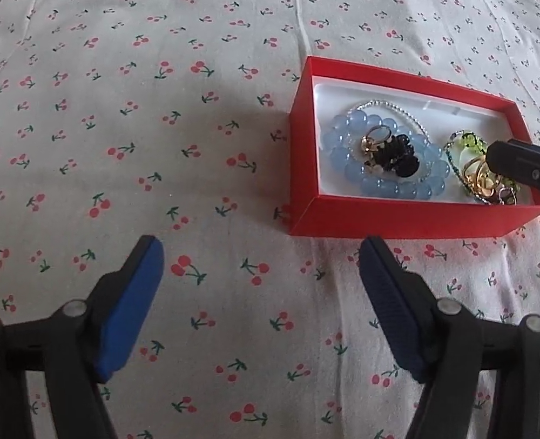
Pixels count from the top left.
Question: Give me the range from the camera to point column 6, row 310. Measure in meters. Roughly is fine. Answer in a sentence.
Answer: The distance between the lens and point column 6, row 310 is 0.14 meters.

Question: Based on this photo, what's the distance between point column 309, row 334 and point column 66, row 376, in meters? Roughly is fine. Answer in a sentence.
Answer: The distance of point column 309, row 334 from point column 66, row 376 is about 0.13 meters.

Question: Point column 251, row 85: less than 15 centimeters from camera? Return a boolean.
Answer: false

